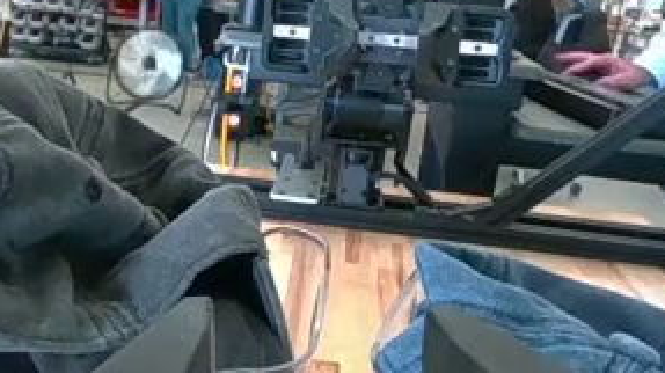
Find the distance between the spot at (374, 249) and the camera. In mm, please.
640mm
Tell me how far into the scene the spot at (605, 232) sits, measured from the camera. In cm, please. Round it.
75cm
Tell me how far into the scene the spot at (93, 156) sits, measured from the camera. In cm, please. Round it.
35cm
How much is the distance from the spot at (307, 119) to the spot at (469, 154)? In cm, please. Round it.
33cm
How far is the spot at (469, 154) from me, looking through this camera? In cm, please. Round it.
101cm
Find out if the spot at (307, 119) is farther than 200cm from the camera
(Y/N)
N
